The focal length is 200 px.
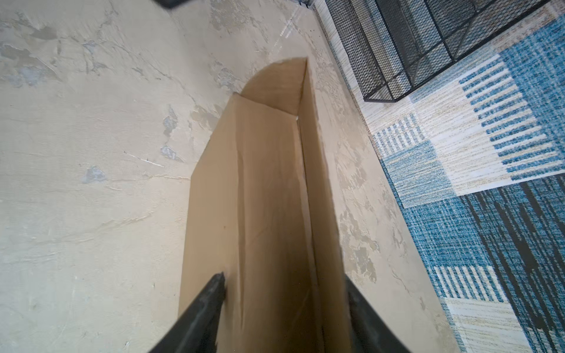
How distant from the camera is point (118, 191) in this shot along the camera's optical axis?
20.0 centimetres

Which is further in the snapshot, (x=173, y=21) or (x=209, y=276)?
(x=173, y=21)

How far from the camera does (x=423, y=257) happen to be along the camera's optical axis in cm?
49.7

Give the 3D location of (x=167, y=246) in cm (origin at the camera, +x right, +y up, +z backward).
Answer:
(-11.7, -7.1, -20.8)

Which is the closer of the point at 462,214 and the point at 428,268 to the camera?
the point at 462,214

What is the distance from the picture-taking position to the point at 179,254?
0.211 meters

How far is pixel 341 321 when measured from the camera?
74mm

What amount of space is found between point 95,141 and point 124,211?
0.074 m

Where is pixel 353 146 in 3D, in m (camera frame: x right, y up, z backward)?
(0.172, 0.059, -0.459)

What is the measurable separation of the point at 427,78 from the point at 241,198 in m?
0.472

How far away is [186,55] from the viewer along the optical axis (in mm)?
294

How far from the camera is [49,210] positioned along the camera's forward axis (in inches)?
6.72

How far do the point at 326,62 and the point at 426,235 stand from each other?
1.565 feet

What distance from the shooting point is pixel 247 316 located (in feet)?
0.279

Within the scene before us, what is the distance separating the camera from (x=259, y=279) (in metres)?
0.091

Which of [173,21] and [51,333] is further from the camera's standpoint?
[173,21]

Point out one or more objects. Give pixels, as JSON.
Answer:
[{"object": "paper box", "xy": [259, 198]}]

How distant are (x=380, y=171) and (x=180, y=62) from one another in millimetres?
465
